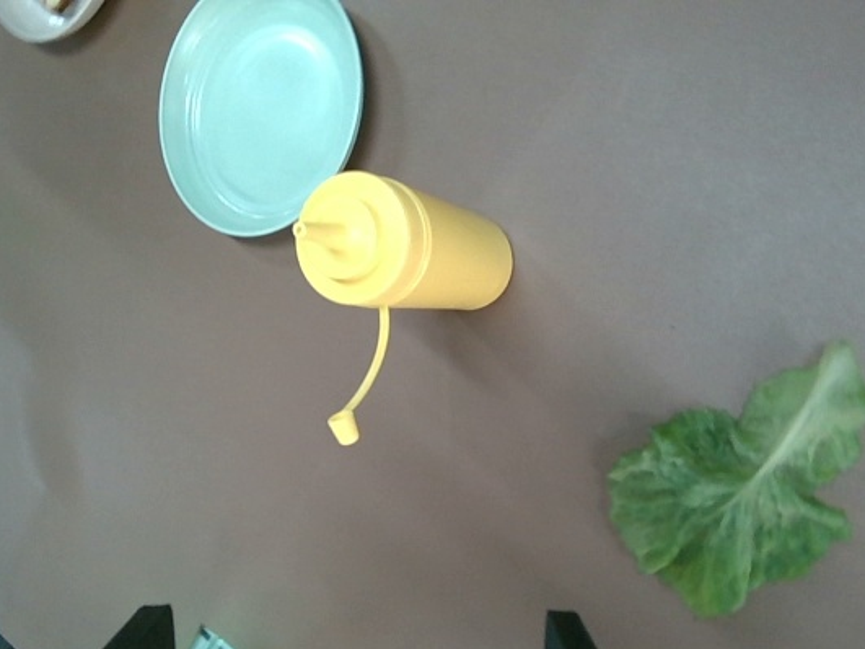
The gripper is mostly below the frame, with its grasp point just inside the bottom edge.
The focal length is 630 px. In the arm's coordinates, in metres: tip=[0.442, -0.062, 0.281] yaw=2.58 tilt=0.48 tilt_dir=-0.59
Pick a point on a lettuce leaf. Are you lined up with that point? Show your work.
Lettuce leaf: at (717, 512)
Where the gripper would land: (587, 442)
Gap right in the image: about 0.080 m
Gap up in the image: about -0.033 m
Image right, in the arm's axes = (cos(yaw), sin(yaw)) = (cos(2.58), sin(2.58)) = (-0.846, 0.533)
Image up, in the arm's axes = (-sin(yaw), cos(yaw)) = (-0.533, -0.846)
Move = gap right * image right + gap up * image up = 0.080 * (-0.846, 0.533) + (-0.033) * (-0.533, -0.846) = (-0.050, 0.071) m
New position = tip + move = (0.442, -0.062) + (-0.050, 0.071) = (0.392, 0.009) m
Distance to move = sqrt((-0.050)^2 + 0.071^2) = 0.087 m
Lined up (within 0.02 m)? 0.087 >= 0.02, so no
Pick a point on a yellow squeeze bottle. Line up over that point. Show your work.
Yellow squeeze bottle: at (383, 245)
Where the gripper would land: (587, 442)
Gap right in the image: about -0.060 m
Gap up in the image: about 0.114 m
Image right, in the arm's axes = (cos(yaw), sin(yaw)) = (cos(2.58), sin(2.58)) = (-0.846, 0.533)
Image up, in the arm's axes = (-sin(yaw), cos(yaw)) = (-0.533, -0.846)
Move = gap right * image right + gap up * image up = -0.060 * (-0.846, 0.533) + 0.114 * (-0.533, -0.846) = (-0.010, -0.128) m
New position = tip + move = (0.442, -0.062) + (-0.010, -0.128) = (0.432, -0.190) m
Distance to move = sqrt((-0.010)^2 + (-0.128)^2) = 0.128 m
Lined up to begin with (within 0.02 m)? 0.128 >= 0.02, so no
